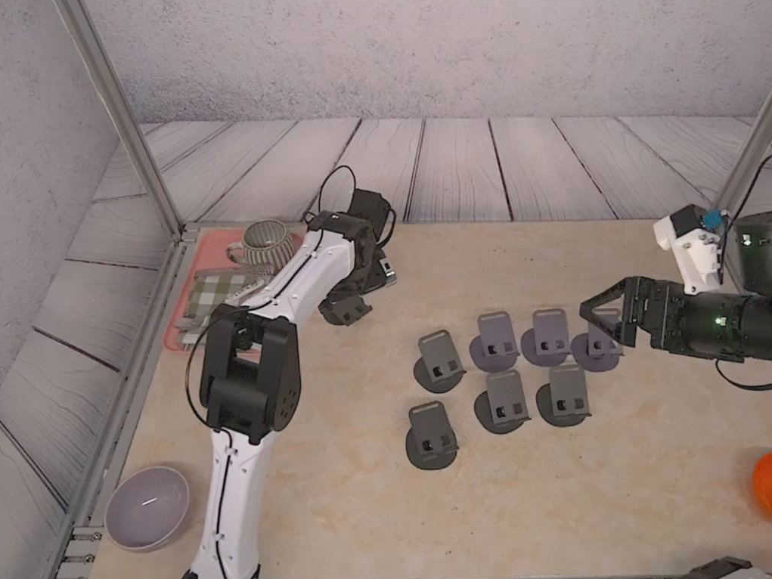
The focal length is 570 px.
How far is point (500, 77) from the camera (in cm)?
102.2
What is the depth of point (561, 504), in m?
0.857
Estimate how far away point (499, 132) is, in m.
1.103
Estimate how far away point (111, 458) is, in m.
0.921
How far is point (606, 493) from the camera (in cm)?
86.9
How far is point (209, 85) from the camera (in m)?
1.027
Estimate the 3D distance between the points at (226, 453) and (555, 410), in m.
0.513
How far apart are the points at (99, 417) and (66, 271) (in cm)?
27.7
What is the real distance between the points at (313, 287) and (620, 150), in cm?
75.7
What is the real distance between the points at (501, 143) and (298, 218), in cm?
47.3
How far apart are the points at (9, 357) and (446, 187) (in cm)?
80.6
